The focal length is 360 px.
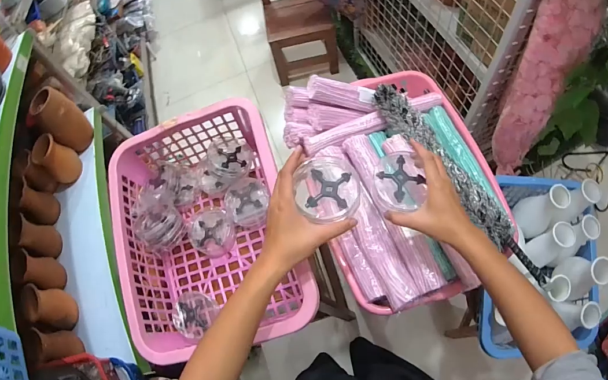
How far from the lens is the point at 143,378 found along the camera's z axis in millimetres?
716

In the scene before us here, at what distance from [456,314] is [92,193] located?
1.353 metres

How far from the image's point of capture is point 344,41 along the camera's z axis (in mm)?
1691

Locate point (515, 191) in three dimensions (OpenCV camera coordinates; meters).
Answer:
(0.541, 0.012, 0.795)

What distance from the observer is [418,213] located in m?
0.443

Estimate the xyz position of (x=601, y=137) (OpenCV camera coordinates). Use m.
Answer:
(1.480, -0.235, 1.296)

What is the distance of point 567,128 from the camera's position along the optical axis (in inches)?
26.93

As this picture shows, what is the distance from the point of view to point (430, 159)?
0.448 meters

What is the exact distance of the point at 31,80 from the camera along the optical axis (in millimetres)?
800

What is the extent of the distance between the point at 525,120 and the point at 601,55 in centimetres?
24.5

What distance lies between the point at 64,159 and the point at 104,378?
2.104 feet

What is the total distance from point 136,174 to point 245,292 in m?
0.415

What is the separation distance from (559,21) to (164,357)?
0.884 m

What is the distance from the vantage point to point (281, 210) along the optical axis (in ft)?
1.407

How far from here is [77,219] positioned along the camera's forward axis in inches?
34.43

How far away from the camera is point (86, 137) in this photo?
96.0 cm

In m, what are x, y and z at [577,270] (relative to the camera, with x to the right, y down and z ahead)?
(0.559, 0.182, 0.562)

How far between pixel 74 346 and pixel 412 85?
1.056 metres
